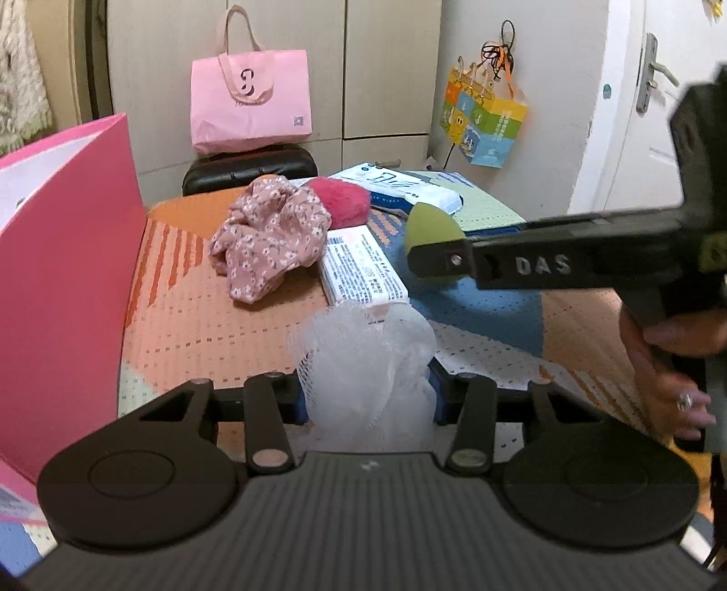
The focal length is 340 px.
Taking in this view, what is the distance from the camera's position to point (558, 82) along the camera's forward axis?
593mm

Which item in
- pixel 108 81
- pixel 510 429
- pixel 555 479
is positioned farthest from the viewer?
pixel 108 81

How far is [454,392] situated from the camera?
102 mm

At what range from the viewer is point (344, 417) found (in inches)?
4.11

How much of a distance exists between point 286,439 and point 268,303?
0.143 meters

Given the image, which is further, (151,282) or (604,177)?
(604,177)

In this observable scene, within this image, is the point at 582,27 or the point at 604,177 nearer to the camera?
the point at 582,27

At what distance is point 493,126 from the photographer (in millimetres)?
726

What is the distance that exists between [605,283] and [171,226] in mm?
318

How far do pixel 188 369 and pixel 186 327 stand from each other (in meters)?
0.033

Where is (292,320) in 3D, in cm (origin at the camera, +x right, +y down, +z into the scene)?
(-4.3, 2.3, 19.3)

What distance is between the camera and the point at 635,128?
0.570 m

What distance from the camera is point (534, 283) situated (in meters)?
0.107

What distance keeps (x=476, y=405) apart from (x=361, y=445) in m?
0.044

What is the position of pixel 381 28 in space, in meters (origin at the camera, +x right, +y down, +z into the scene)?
(0.046, -0.780, 0.841)

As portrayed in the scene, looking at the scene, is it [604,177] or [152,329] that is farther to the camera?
[604,177]

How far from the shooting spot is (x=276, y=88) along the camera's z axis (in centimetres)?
74.5

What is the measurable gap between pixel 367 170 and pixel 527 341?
233 millimetres

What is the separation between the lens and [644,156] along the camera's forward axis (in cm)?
62.7

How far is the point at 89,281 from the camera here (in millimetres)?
131

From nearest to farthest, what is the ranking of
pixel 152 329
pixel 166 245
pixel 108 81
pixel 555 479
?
pixel 555 479, pixel 152 329, pixel 166 245, pixel 108 81

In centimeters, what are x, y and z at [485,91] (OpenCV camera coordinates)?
(29.0, -46.3, 70.4)

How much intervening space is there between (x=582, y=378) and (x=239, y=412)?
0.590 ft
